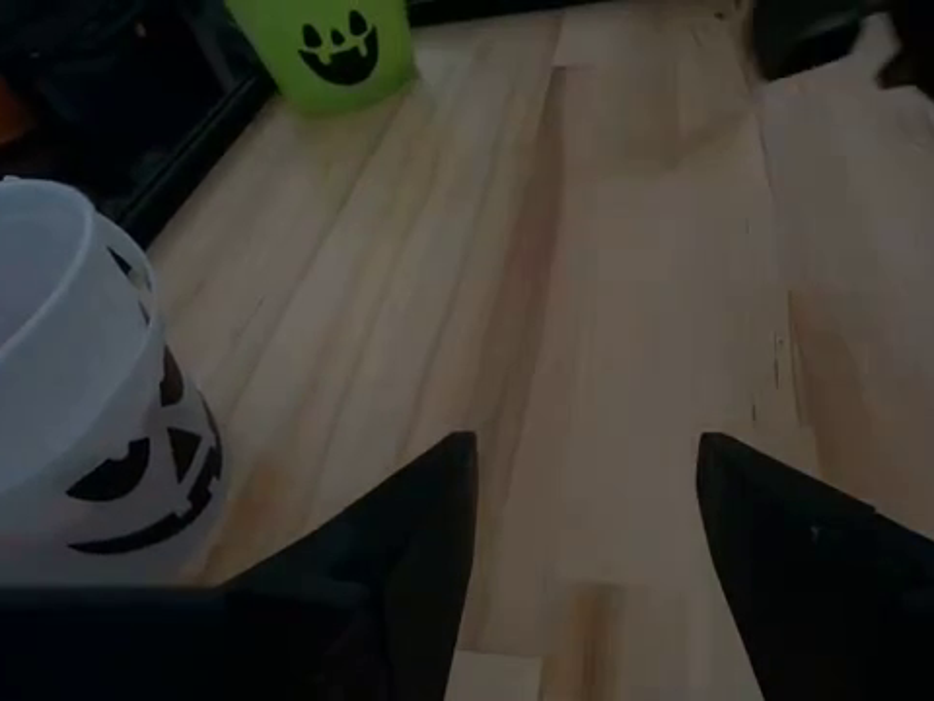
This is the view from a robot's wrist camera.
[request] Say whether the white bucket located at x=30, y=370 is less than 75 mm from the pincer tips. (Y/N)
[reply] N.
